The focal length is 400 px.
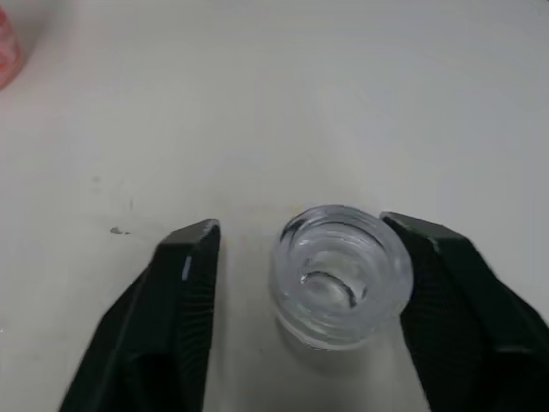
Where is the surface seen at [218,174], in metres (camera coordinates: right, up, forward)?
(-0.018, 0.010, 0.127)

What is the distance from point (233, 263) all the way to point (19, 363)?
0.053m

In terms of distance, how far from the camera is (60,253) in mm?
104

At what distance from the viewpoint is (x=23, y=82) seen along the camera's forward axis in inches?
5.81

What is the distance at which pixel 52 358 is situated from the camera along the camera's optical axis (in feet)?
0.291

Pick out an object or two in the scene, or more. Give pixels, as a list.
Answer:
- small clear stopper (343, 274)

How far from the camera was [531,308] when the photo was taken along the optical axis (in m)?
0.067

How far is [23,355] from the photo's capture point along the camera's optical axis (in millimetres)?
89

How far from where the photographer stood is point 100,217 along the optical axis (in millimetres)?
113

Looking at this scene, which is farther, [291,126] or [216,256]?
[291,126]

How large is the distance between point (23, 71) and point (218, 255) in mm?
115

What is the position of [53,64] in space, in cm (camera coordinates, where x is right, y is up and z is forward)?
(-8.9, 5.7, 15.6)

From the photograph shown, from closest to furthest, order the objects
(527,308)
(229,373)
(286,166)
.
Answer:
(527,308), (229,373), (286,166)

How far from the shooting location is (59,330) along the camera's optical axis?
0.303ft

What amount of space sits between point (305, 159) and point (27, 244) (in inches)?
3.40

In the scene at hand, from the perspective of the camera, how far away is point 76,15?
0.181m

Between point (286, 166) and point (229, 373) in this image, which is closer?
point (229, 373)
